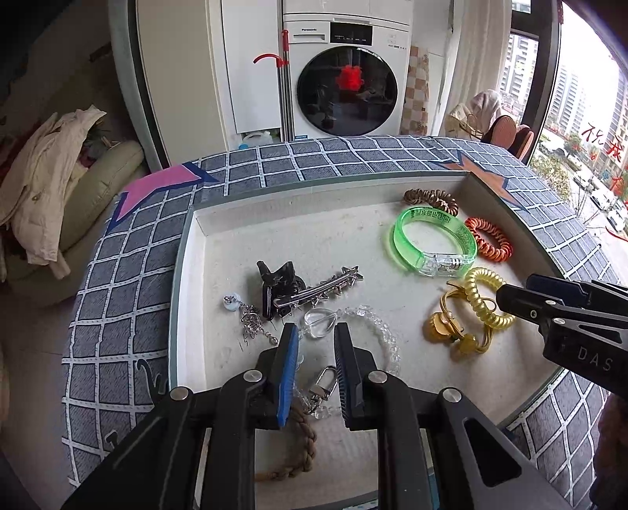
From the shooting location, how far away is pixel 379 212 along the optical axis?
21.9 cm

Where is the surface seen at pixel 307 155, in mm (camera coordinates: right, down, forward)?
(-12, -152, 301)

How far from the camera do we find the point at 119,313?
158mm

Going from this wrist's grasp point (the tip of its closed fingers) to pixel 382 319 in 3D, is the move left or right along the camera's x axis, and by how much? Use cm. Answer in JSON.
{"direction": "right", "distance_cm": 4.3}

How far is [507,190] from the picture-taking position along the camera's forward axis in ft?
0.894

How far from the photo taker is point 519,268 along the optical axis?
0.578 feet

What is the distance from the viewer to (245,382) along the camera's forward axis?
0.072m

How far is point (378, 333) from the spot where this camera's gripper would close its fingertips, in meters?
0.043

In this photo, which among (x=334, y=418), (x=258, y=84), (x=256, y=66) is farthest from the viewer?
(x=258, y=84)

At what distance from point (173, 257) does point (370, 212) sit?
0.188 m

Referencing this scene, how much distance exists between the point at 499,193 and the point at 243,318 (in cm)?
36.1

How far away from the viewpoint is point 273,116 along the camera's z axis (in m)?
1.022

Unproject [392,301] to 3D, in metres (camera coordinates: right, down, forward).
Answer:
(0.052, 0.023, 0.161)

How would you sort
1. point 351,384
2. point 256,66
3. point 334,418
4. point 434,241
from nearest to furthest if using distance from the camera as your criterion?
1. point 351,384
2. point 334,418
3. point 434,241
4. point 256,66

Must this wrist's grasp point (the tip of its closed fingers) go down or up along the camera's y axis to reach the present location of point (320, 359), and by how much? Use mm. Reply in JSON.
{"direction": "down", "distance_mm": 19}

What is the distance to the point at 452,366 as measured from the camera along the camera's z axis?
0.129 m

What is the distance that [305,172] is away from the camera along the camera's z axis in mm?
273

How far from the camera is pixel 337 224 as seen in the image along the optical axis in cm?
20.9

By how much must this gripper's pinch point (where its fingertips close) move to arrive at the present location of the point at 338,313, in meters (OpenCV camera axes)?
(0.014, -0.006, 0.025)

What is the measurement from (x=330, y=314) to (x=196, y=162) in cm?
30.2

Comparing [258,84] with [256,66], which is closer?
[256,66]

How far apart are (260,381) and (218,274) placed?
124mm

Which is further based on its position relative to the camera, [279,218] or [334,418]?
[279,218]

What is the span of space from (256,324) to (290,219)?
0.103 meters

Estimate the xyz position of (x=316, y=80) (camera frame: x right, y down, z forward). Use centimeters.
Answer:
(-0.1, -86.5, 86.8)

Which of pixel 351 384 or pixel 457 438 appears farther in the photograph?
pixel 351 384
